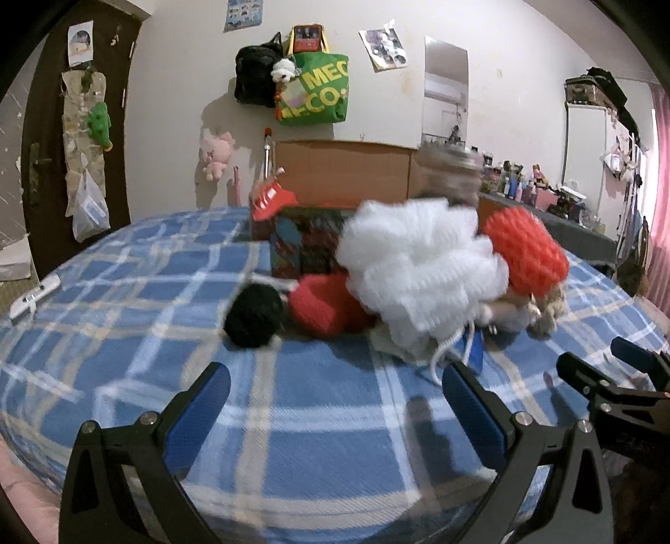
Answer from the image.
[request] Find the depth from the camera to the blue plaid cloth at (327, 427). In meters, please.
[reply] 0.105 m
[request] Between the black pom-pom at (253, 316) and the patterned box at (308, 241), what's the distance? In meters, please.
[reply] 0.072 m
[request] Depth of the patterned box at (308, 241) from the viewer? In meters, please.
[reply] 0.182 m
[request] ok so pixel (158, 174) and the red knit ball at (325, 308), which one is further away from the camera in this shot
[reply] pixel (158, 174)
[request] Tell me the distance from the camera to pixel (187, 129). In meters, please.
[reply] 1.017 m
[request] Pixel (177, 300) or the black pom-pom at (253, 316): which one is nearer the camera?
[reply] the black pom-pom at (253, 316)
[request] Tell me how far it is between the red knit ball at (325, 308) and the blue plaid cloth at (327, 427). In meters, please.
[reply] 0.070 m
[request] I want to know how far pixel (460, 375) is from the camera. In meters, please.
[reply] 0.091 m
